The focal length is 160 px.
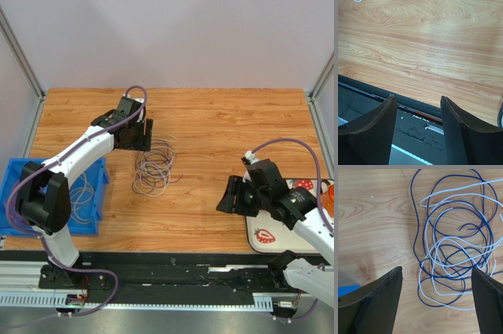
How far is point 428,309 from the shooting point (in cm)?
29.3

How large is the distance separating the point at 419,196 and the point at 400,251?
9.0 centimetres

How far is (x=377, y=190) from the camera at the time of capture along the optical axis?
0.242 metres

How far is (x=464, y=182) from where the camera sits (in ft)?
0.782

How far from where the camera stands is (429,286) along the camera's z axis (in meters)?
0.281

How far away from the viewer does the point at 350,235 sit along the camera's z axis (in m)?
0.259

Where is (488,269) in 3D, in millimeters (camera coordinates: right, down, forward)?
(119, 32, 274)

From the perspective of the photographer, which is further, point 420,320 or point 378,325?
point 420,320

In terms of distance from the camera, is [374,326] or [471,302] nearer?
[374,326]

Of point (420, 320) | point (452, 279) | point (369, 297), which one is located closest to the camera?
point (369, 297)

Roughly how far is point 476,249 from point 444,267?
6.0 centimetres

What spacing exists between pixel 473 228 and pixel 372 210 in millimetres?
158

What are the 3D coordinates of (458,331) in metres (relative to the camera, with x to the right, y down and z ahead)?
(0.073, 0.155, 0.306)

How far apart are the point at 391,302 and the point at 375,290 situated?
0.030 metres

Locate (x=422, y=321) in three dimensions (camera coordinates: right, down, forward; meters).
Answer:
(0.005, 0.129, 0.299)

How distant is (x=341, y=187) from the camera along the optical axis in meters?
0.241

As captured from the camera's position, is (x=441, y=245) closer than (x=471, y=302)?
Yes

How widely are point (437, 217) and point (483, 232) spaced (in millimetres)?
80

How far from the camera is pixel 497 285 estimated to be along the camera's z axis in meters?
0.096

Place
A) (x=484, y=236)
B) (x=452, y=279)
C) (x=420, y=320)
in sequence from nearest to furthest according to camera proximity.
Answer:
(x=484, y=236) < (x=452, y=279) < (x=420, y=320)

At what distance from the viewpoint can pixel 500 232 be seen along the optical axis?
0.844ft

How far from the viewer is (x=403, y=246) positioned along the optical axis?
0.263 meters

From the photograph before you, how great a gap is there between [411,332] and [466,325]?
103 millimetres
